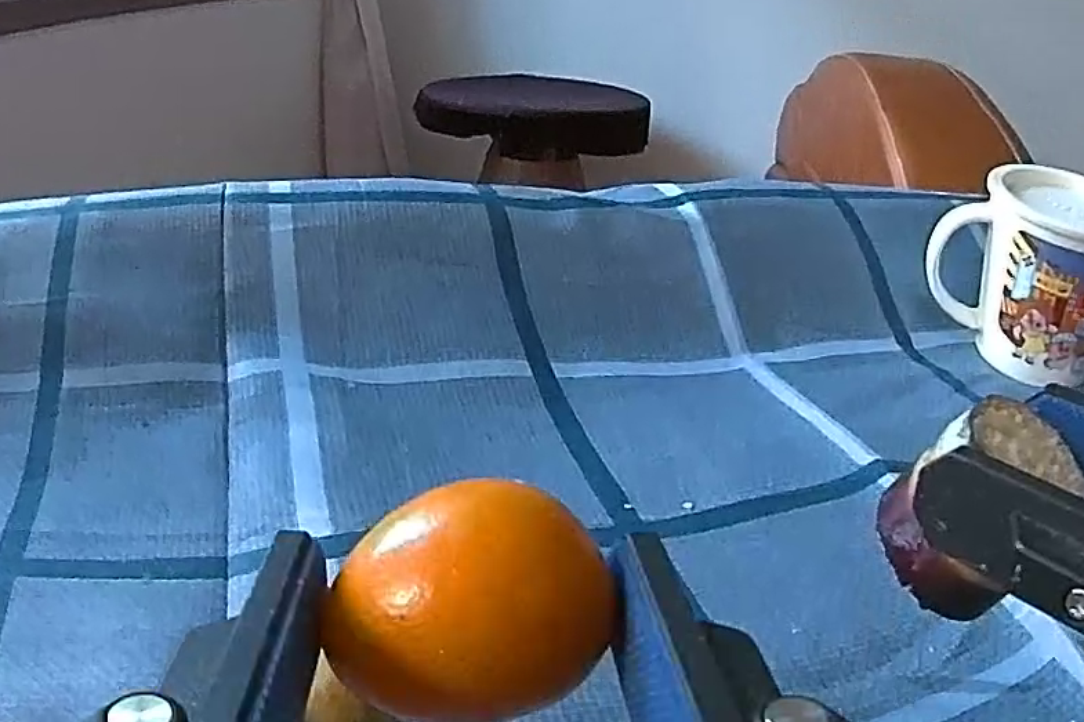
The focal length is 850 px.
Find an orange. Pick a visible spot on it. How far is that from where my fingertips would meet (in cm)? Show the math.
Where the fingertips would meet: at (455, 555), depth ≈ 13.1 cm
Orange: at (477, 601), depth ≈ 10.0 cm
Ahead = object depth - fingertip depth = 10.0 - 13.1 = -3.1 cm
Right of the fingertips ≈ 0.3 cm
Down from the fingertips ≈ -0.2 cm
Straight-line distance = sqrt(ahead^2 + right^2 + down^2) = sqrt((-3.1)^2 + 0.3^2 + (-0.2)^2) = 3.1 cm
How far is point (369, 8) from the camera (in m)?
2.319
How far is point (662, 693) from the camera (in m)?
0.086
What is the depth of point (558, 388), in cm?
34.6
